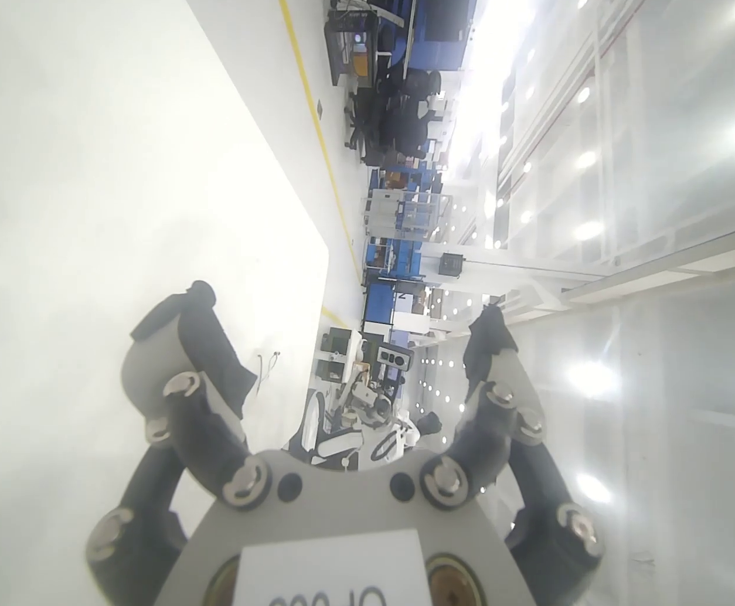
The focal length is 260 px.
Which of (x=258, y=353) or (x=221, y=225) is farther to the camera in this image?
(x=258, y=353)

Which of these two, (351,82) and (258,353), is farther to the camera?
(351,82)

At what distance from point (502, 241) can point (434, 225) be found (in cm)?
177.1

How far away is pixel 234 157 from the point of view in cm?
34.2

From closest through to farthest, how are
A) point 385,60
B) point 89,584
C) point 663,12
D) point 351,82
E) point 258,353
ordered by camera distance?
point 89,584
point 258,353
point 385,60
point 351,82
point 663,12

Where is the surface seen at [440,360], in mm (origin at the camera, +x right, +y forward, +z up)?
(1894, 7037, -1495)

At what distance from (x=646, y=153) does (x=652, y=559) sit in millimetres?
5425

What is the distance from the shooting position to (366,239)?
6.483m

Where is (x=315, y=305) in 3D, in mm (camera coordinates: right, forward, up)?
(-169, 813, -7)

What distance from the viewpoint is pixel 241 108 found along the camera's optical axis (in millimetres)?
340

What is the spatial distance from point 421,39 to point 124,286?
3638 mm

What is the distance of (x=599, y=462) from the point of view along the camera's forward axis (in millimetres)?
3881

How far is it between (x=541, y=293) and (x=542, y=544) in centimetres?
641.2

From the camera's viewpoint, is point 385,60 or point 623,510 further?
point 623,510

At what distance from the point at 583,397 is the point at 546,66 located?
6238 millimetres

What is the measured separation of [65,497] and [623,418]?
5.410 metres

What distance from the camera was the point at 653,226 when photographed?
427.9 cm

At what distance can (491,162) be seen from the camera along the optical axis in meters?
6.176

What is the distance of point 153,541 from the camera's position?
0.061 meters

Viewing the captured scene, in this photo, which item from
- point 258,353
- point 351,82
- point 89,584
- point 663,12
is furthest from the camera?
point 663,12

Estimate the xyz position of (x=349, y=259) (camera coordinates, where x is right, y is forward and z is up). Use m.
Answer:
(-0.357, 4.740, 0.796)

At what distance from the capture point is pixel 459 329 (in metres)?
6.962

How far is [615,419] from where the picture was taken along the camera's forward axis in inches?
153.95
